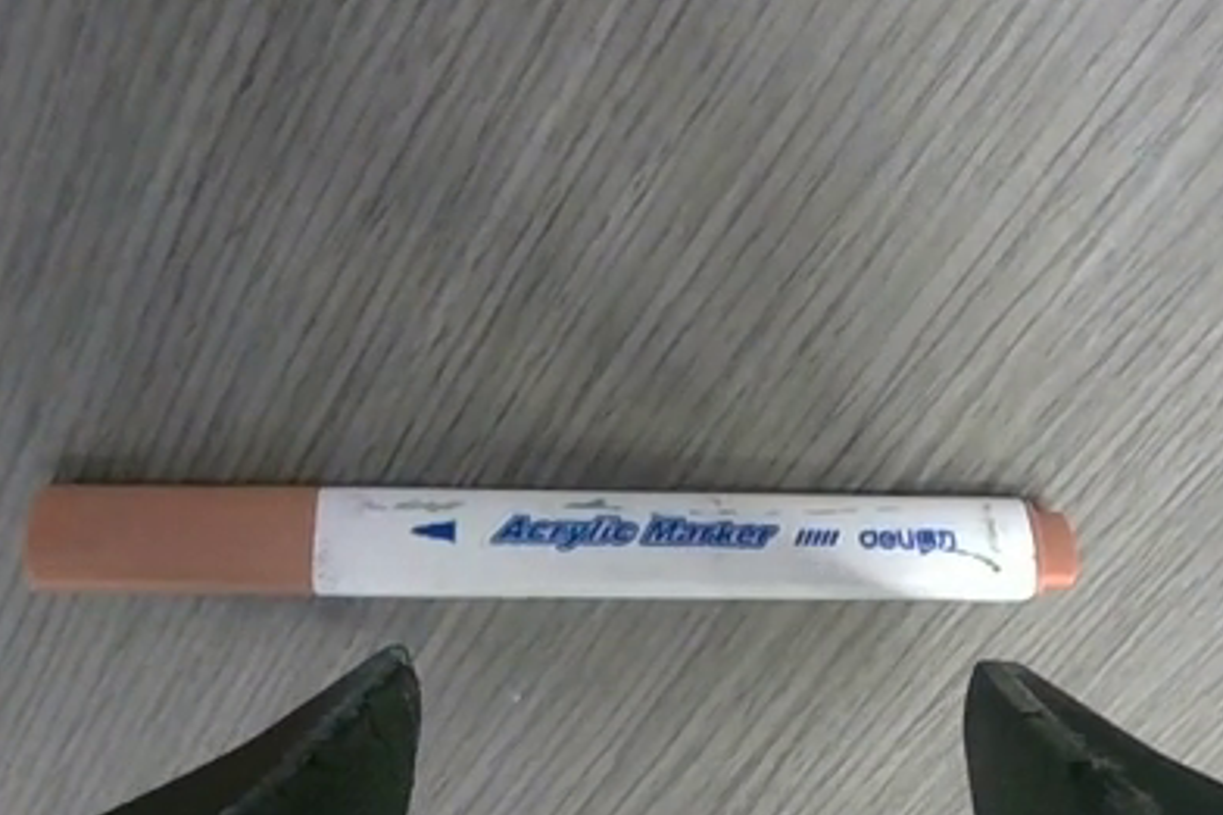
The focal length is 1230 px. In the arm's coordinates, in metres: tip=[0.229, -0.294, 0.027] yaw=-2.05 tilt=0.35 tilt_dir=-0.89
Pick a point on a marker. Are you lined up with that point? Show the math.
Marker: at (98, 538)
Going straight down, the gripper lands at: (687, 603)
Gap right in the image ≈ -0.066 m
Gap up in the image ≈ 0.022 m
Image right, in the arm's axes = (cos(yaw), sin(yaw)) = (cos(-2.05), sin(-2.05)) = (-0.461, -0.887)
Image up, in the arm's axes = (-sin(yaw), cos(yaw)) = (0.887, -0.461)
Move = gap right × image right + gap up × image up = -0.066 × (-0.461, -0.887) + 0.022 × (0.887, -0.461) = (0.050, 0.048) m
Target = tip + move = (0.229, -0.294) + (0.050, 0.048) = (0.279, -0.246) m
Distance to move = √(0.050² + 0.048²) = 0.069 m
Lined up (within 0.02 m)? 0.069 ≥ 0.02, so no
